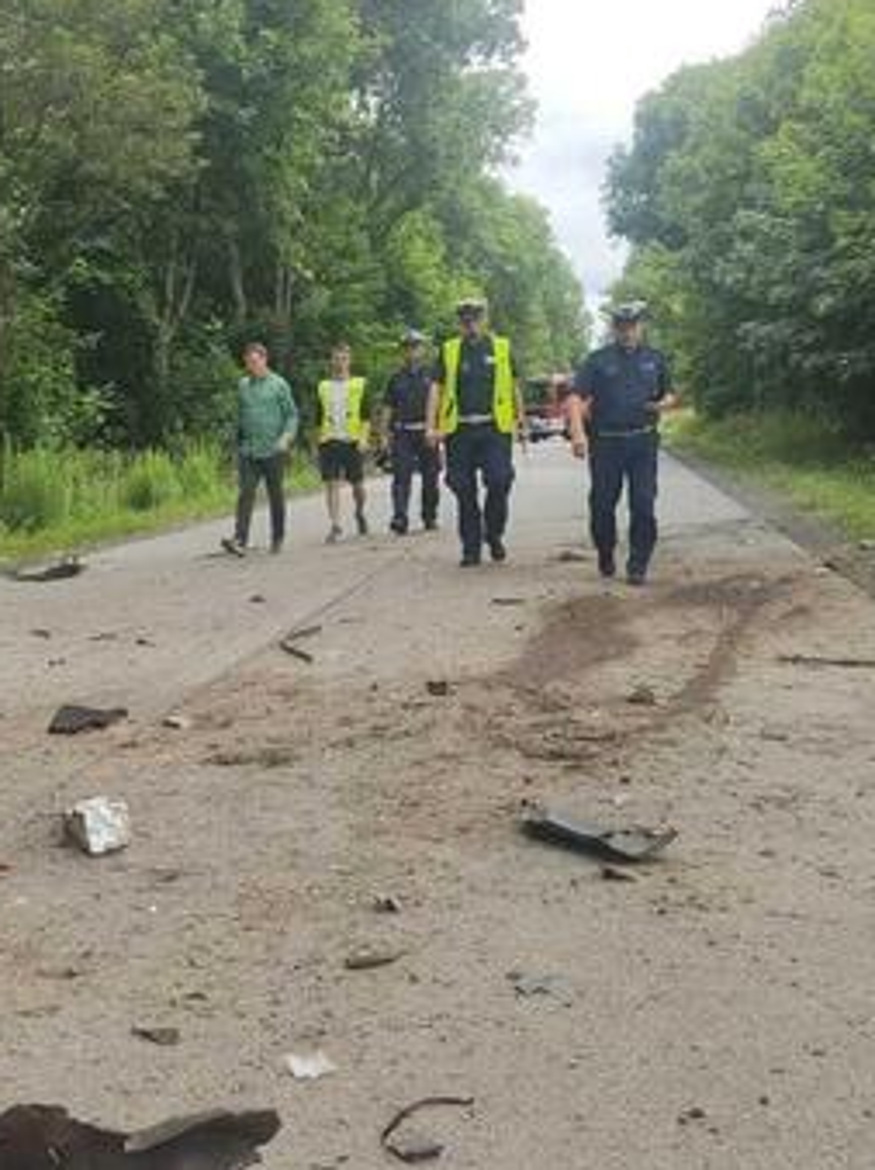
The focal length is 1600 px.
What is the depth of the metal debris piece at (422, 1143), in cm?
309.2
